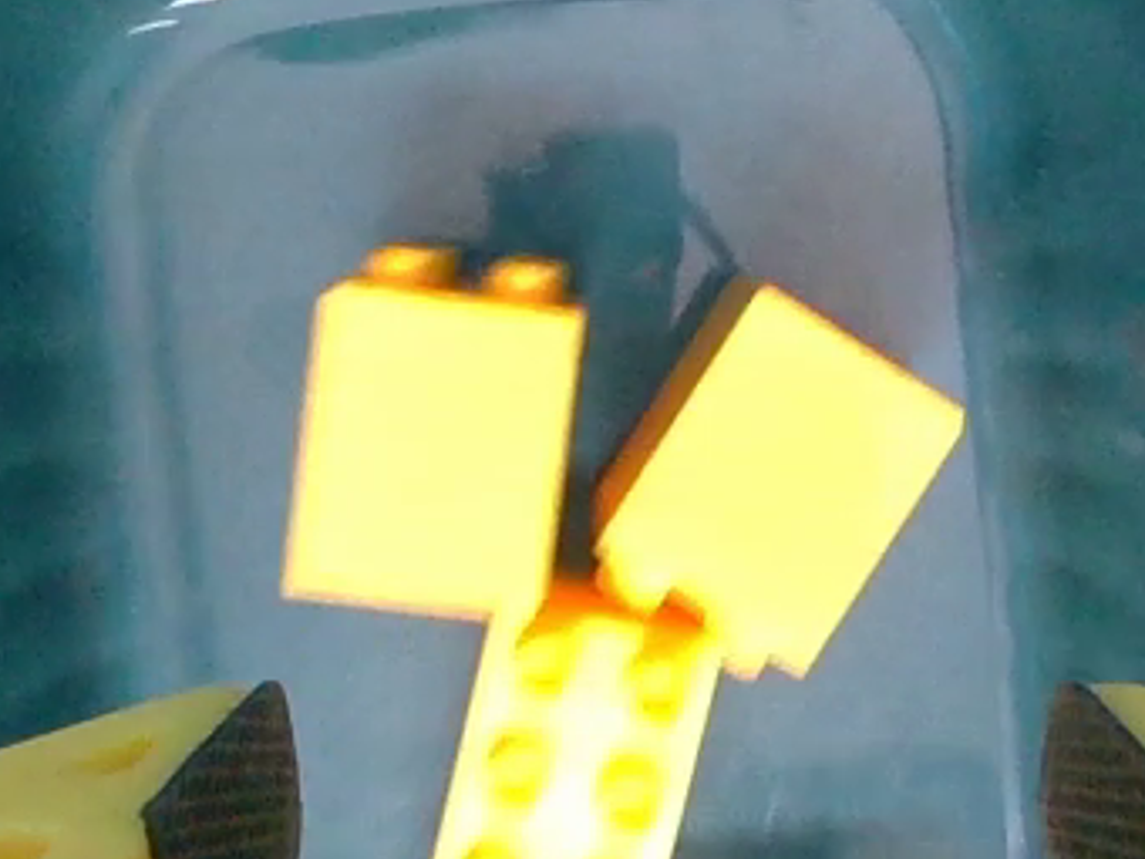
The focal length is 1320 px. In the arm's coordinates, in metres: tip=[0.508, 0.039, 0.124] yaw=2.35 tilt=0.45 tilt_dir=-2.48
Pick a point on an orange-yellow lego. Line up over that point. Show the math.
Orange-yellow lego: pixel (594, 688)
Spot straight below the gripper: (630, 527)
Offset right in the image ≈ -0.006 m
Offset up in the image ≈ -0.024 m
Image right, in the arm's axes = (cos(yaw), sin(yaw)) = (cos(2.35), sin(2.35)) = (-0.703, 0.711)
Image up, in the arm's axes = (-sin(yaw), cos(yaw)) = (-0.711, -0.703)
Move = offset right · image right + offset up · image up = -0.006 · (-0.703, 0.711) + (-0.024) · (-0.711, -0.703) = (0.021, 0.013) m
New position = tip + move = (0.508, 0.039) + (0.021, 0.013) = (0.529, 0.052) m
Distance to move = √(0.021² + 0.013²) = 0.025 m
Already lined up (within 0.02 m)? 0.025 ≥ 0.02, so no
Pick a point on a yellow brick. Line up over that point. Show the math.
Yellow brick: pixel (759, 493)
Spot straight below the gripper: (630, 527)
Offset right in the image ≈ 0.016 m
Offset up in the image ≈ 0.004 m
Image right, in the arm's axes = (cos(yaw), sin(yaw)) = (cos(2.35), sin(2.35)) = (-0.703, 0.711)
Image up, in the arm's axes = (-sin(yaw), cos(yaw)) = (-0.711, -0.703)
Move = offset right · image right + offset up · image up = 0.016 · (-0.703, 0.711) + 0.004 · (-0.711, -0.703) = (-0.014, 0.009) m
New position = tip + move = (0.508, 0.039) + (-0.014, 0.009) = (0.494, 0.048) m
Distance to move = √((-0.014)² + 0.009²) = 0.017 m
Already lined up (within 0.02 m)? 0.017 < 0.02, so yes
